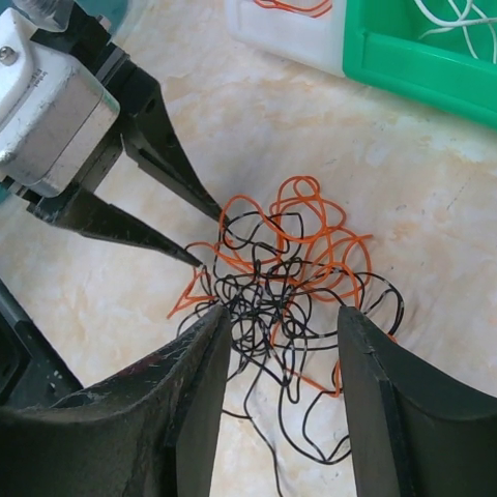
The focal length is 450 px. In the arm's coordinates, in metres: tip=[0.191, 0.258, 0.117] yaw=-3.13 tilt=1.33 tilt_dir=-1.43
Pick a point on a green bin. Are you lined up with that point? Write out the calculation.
Green bin: pixel (427, 67)
Spot straight below the gripper: (383, 366)
Gap right in the picture ≈ 0.052 m
Gap up in the picture ≈ 0.138 m
Picture right, in the arm's axes = (cos(yaw), sin(yaw)) = (cos(-3.13), sin(-3.13)) = (-1.000, -0.012)
Picture up, in the arm's axes = (-sin(yaw), cos(yaw)) = (0.012, -1.000)
Move = gap right · picture right + gap up · picture up = 0.052 · (-1.000, -0.012) + 0.138 · (0.012, -1.000) = (-0.050, -0.139) m
New position = tip + move = (0.191, 0.258) + (-0.050, -0.139) = (0.141, 0.119) m
Length of the move = √((-0.050)² + (-0.139)²) = 0.148 m
Lined up (within 0.02 m)? 0.148 ≥ 0.02, so no
